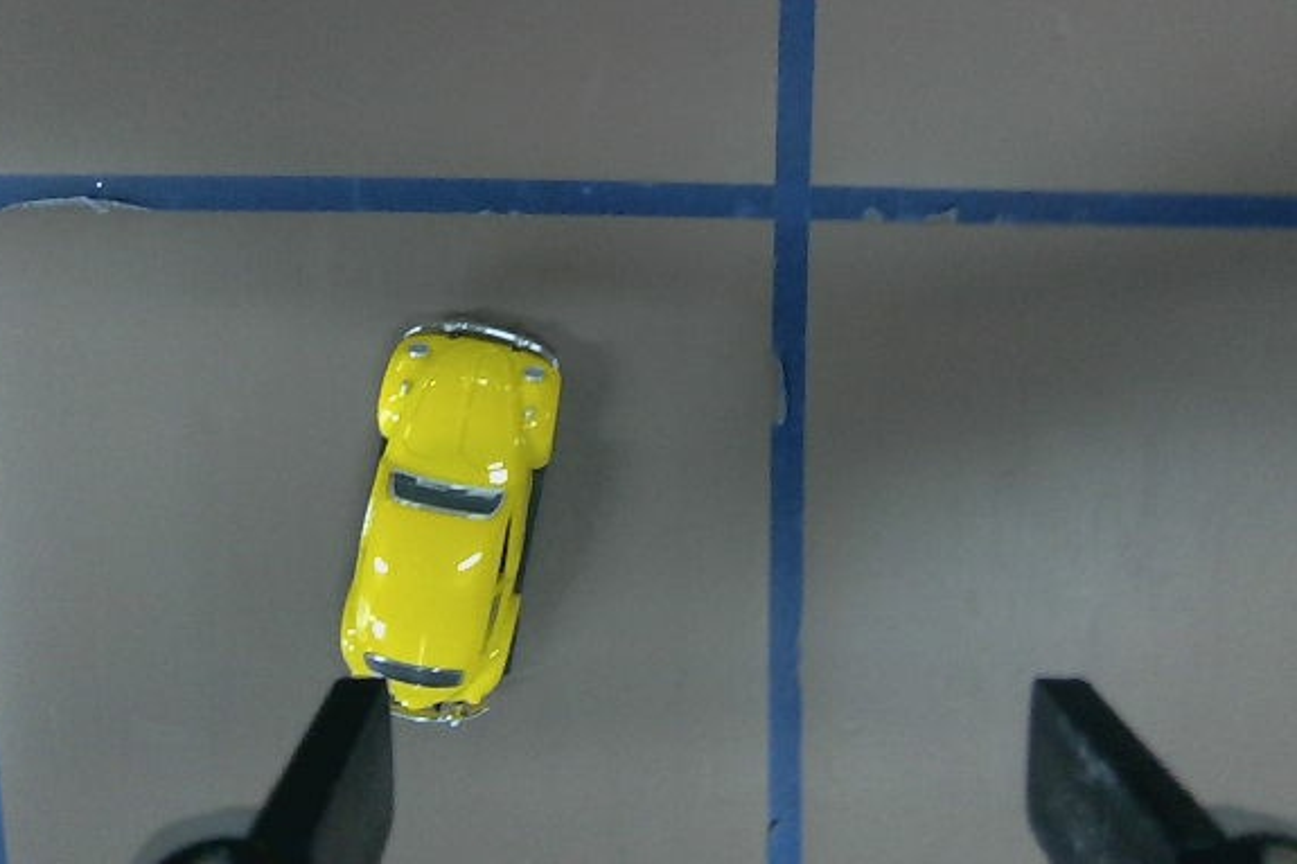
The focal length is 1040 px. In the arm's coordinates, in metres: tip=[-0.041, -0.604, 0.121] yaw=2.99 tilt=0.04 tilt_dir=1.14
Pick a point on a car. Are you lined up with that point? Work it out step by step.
Car: pixel (468, 407)
Spot straight below the gripper: (673, 471)
Offset right in the picture ≈ -0.053 m
Offset up in the picture ≈ 0.021 m
Picture right, in the arm's axes = (cos(yaw), sin(yaw)) = (cos(2.99), sin(2.99)) = (-0.989, 0.151)
Picture up, in the arm's axes = (-sin(yaw), cos(yaw)) = (-0.151, -0.989)
Move = offset right * picture right + offset up * picture up = -0.053 * (-0.989, 0.151) + 0.021 * (-0.151, -0.989) = (0.049, -0.029) m
Target = tip + move = (-0.041, -0.604) + (0.049, -0.029) = (0.008, -0.633) m
Distance to move = sqrt(0.049^2 + (-0.029)^2) = 0.057 m
Lined up (within 0.02 m)? 0.057 >= 0.02, so no
